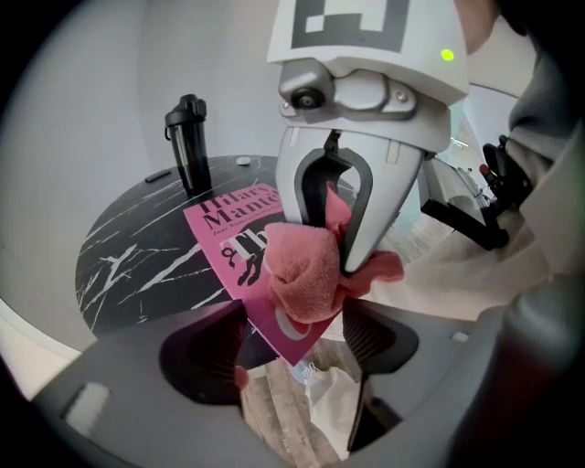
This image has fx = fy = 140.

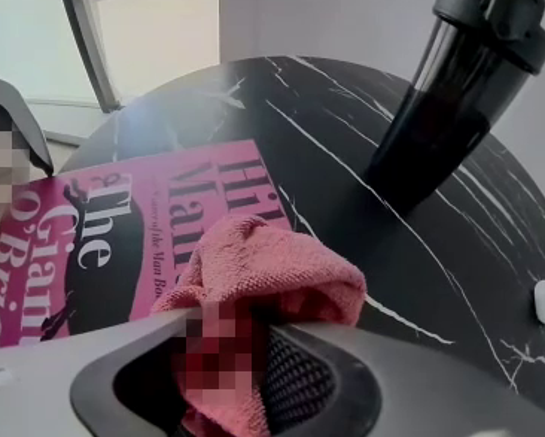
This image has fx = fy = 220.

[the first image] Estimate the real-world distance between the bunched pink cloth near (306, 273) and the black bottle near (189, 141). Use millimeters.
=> 334 mm
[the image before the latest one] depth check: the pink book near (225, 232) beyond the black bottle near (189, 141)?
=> no
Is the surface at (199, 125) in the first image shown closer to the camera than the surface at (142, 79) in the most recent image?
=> yes
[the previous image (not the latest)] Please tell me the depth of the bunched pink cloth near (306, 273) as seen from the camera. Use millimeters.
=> 98 mm
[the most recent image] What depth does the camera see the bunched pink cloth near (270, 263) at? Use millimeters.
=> 95 mm
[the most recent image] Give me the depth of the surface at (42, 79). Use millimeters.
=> 1070 mm
